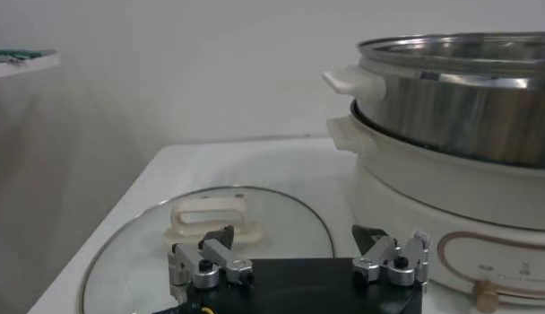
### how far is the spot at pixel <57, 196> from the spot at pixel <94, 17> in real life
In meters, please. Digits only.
0.450

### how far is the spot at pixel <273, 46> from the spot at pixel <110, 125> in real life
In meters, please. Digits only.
0.402

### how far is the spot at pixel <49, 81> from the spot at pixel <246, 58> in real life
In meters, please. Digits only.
0.416

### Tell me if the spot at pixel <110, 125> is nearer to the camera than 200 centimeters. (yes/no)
yes

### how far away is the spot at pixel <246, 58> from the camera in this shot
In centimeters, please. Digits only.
60.5

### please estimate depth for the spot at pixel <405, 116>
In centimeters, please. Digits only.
25.3

